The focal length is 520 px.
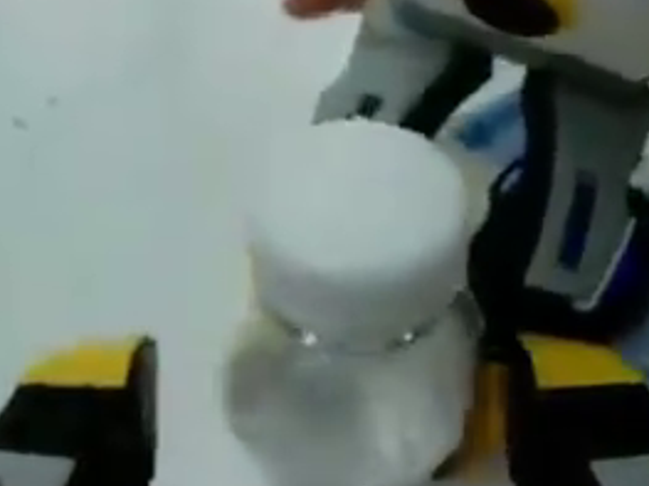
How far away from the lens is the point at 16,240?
11.13 inches

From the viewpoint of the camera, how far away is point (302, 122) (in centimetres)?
34.8

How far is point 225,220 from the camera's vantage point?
296 millimetres

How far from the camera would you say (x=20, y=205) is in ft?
0.985

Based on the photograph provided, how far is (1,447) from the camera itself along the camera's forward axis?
2.93 inches

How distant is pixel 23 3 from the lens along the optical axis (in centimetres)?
49.2

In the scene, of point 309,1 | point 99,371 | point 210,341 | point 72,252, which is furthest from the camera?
point 72,252

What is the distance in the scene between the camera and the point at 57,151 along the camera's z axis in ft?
1.088

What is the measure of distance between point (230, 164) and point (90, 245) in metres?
0.102

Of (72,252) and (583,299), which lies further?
(72,252)

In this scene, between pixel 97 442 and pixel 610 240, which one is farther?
pixel 610 240

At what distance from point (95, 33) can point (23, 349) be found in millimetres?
328

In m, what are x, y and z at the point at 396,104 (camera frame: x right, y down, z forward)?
(0.021, -0.039, 0.146)

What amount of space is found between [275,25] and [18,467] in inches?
16.84

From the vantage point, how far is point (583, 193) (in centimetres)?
13.2

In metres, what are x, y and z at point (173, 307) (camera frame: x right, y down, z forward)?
(-0.076, 0.035, 0.260)
